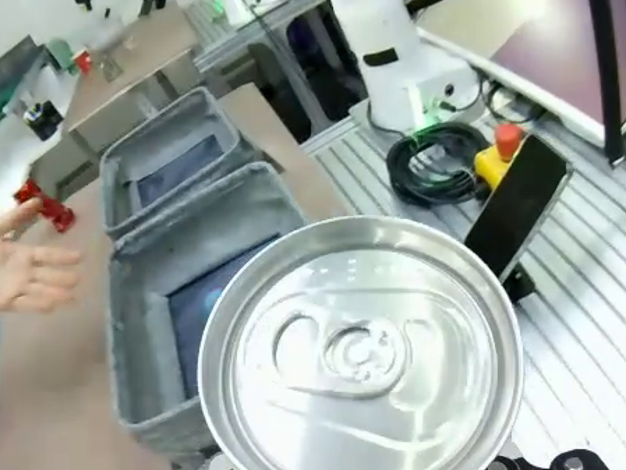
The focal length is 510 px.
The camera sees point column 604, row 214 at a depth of 58.7 cm.
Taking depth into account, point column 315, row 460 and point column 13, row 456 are 61.5 cm apart.
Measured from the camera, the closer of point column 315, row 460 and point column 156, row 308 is point column 315, row 460.
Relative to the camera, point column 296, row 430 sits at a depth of 8.8 cm.
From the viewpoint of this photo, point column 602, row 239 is 56.5 cm away.
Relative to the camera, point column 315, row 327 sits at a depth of 9.9 cm.
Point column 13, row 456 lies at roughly 51.2 cm from the camera.
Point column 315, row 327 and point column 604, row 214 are 62.1 cm apart.
